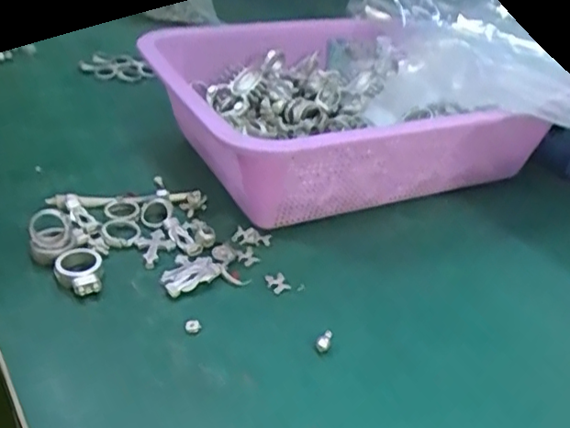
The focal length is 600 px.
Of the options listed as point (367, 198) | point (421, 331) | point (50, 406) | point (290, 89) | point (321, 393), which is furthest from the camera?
point (290, 89)

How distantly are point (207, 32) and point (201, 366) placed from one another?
1.037ft

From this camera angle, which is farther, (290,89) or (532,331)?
(290,89)

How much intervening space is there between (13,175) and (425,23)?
1.140 feet

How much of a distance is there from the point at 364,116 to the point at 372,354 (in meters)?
0.23

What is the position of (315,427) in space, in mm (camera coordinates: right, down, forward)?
(14, 102, 287)

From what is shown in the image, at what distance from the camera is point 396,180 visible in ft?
1.40

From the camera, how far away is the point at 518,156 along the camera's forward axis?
46.9 cm

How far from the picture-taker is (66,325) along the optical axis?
0.32m

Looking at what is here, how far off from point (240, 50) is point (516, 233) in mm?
280

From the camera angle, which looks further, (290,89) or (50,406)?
(290,89)

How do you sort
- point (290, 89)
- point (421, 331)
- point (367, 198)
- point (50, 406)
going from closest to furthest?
point (50, 406) < point (421, 331) < point (367, 198) < point (290, 89)

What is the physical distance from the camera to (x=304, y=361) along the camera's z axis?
0.32 meters

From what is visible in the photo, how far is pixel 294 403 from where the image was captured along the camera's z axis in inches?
11.64

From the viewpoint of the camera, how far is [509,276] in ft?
1.27

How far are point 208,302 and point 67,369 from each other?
0.09 metres

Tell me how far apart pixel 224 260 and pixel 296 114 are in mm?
174

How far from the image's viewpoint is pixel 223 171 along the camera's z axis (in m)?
0.41

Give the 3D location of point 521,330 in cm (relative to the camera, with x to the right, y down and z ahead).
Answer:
(13.5, 6.6, 34.4)

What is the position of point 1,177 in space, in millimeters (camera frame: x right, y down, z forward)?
(-186, -24, 397)

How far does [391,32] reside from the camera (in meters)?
0.57

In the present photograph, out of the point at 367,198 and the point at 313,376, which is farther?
the point at 367,198

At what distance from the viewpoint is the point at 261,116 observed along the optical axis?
0.50 meters
